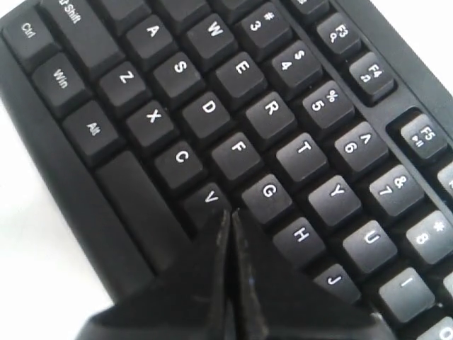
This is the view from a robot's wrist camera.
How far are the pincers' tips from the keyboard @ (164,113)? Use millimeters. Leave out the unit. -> 56
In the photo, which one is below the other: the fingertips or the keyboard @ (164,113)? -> the fingertips
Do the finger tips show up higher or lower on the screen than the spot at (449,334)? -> higher
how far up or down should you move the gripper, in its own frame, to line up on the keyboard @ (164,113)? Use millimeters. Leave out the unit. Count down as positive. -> -43
